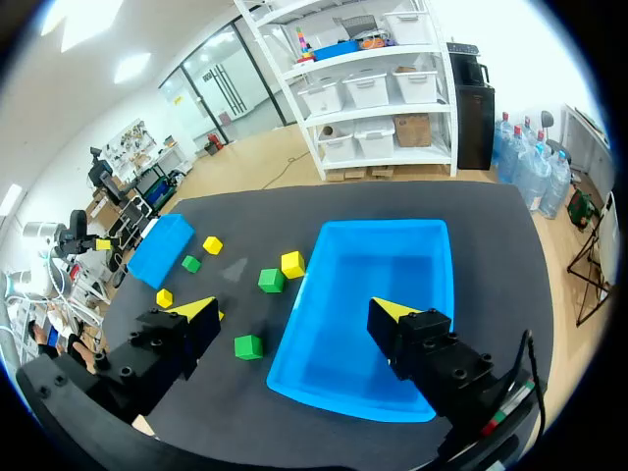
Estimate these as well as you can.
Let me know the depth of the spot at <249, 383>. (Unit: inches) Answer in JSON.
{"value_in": 9.3}
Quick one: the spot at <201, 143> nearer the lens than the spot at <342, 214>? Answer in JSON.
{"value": false}
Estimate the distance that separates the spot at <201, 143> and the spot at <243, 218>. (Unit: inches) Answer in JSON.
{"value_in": 199.7}
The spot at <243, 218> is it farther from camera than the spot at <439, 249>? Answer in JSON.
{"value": true}
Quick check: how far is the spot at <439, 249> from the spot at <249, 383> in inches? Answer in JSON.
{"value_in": 12.9}
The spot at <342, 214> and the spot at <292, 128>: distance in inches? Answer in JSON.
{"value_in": 125.1}
